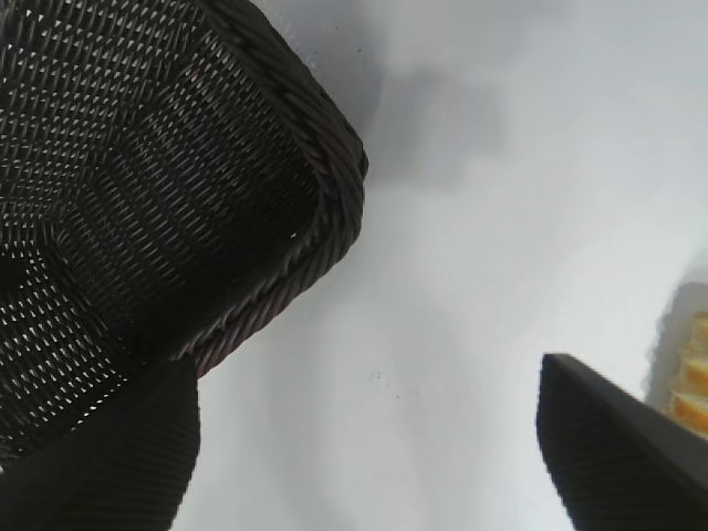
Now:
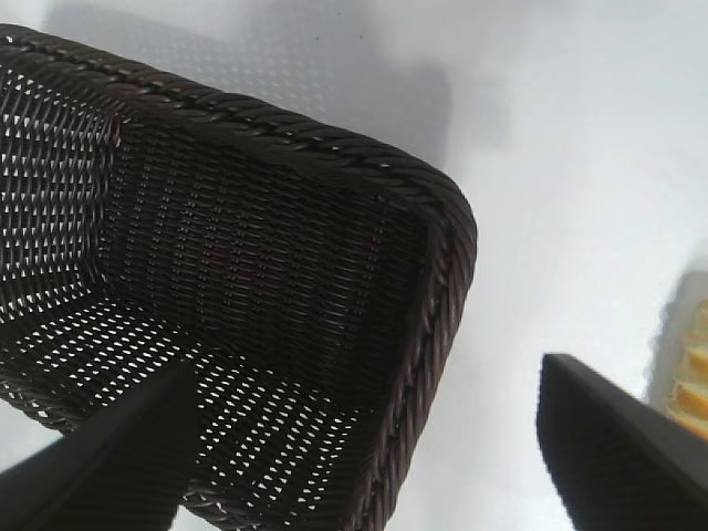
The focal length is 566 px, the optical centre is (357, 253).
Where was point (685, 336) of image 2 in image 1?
[681, 348]
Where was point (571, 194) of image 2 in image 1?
[567, 205]
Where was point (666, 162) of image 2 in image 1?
[662, 174]
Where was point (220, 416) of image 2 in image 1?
hidden
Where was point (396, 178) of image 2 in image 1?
moved
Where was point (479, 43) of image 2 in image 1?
[476, 56]
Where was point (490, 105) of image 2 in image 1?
[487, 117]
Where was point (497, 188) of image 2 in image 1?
[494, 200]
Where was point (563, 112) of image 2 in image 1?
[559, 124]
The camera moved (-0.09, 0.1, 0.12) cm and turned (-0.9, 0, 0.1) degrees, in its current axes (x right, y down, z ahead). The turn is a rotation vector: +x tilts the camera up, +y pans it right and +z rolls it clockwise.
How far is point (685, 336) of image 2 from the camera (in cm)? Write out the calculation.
Match in image 1: (681, 348)
Lens distortion: small
Corrected for the turn = (681, 348) rotated by (0.9, 0, -0.1) degrees = (680, 338)
Disparity in x = 680 - 685 = -5 px, too small to triangulate
Estimated depth ≈ 27.2 cm
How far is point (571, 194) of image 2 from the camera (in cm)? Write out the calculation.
Match in image 1: (567, 205)
Lens distortion: small
Corrected for the turn = (567, 205) rotated by (0.9, 0, -0.1) degrees = (567, 196)
Disparity in x = 567 - 571 = -4 px, too small to triangulate
Estimated depth ≈ 28.5 cm
